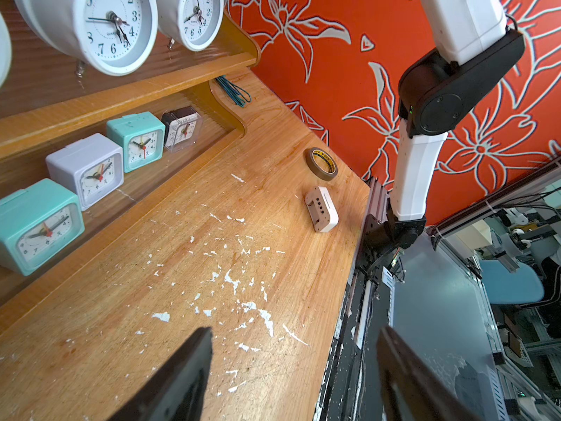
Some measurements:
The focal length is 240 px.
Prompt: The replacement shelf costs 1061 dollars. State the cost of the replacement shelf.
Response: 1061 dollars

Prompt: Give me the depth of pixel (483, 104). I need it in meters.
Response: 0.598 m

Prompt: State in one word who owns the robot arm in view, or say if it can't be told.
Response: Unknown

Prompt: In terms of distance from the camera, does pixel (329, 379) exceed pixel (268, 100)? (Y/N)
Response: N

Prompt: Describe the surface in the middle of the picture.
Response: It is a wooden surface with scattered white scuffs or chipped patches.

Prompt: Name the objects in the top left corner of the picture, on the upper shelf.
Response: They are round white analog clocks.

